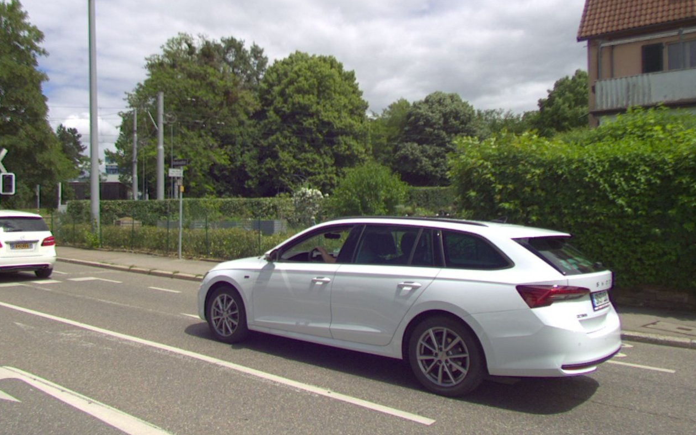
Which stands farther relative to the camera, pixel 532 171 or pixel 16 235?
pixel 16 235

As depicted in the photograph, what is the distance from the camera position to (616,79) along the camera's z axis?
659 inches

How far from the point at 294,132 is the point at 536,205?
139 feet

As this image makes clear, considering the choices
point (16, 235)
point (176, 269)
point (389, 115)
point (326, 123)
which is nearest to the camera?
point (16, 235)

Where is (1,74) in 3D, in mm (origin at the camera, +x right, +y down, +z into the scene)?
(-24690, -9914, 36476)

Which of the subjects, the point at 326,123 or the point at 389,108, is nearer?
the point at 326,123

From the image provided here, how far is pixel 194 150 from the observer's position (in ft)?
141

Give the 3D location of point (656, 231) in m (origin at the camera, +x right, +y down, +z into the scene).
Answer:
(4.57, 0.19, 8.80)

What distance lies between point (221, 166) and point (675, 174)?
156 feet

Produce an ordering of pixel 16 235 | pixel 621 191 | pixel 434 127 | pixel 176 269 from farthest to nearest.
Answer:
pixel 434 127, pixel 176 269, pixel 16 235, pixel 621 191

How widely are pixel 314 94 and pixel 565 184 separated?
44.3m

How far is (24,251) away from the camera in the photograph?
35.7ft

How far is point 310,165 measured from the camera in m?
49.9

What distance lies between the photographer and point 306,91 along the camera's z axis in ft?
168

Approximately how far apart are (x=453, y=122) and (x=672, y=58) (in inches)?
2004

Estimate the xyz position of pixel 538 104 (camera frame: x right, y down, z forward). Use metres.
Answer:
(24.93, -14.59, 75.49)

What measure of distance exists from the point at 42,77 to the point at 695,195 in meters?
43.1

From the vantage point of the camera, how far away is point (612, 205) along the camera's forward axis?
9.06 metres

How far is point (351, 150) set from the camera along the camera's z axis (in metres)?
50.9

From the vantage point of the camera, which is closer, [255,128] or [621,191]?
[621,191]

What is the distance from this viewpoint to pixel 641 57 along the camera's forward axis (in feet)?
61.2

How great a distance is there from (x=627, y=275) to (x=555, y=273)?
48cm

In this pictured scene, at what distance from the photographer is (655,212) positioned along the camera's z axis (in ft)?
28.7
